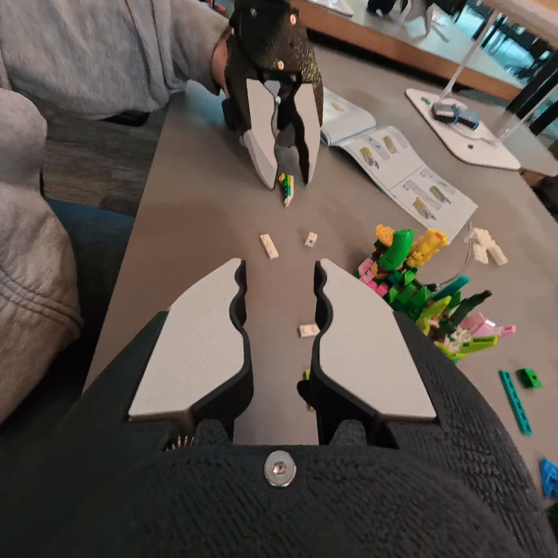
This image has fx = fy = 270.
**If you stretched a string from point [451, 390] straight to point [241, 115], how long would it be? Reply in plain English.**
About 261 millimeters.

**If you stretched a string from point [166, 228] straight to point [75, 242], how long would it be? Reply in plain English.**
It's about 173 millimeters.

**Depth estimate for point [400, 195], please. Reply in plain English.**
I'd say 341 millimeters.

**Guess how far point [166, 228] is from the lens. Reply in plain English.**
Roughly 223 millimeters from the viewpoint.

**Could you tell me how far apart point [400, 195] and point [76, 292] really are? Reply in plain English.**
About 372 millimeters apart.

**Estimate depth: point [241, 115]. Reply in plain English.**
Around 245 millimeters.

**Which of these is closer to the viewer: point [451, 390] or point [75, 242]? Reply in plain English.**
Point [451, 390] is closer to the camera.

